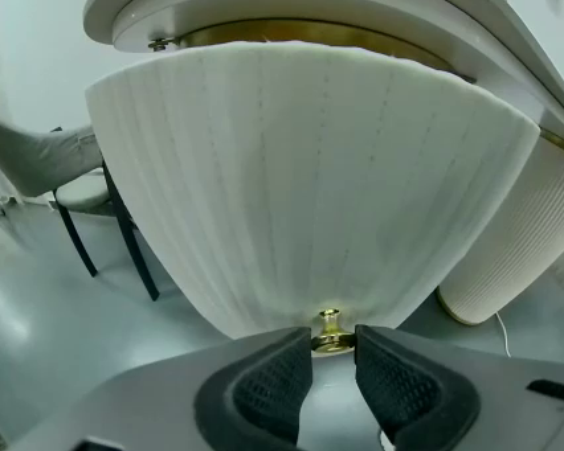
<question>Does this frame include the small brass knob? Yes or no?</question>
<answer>Yes.</answer>
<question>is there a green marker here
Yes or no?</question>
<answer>No.</answer>
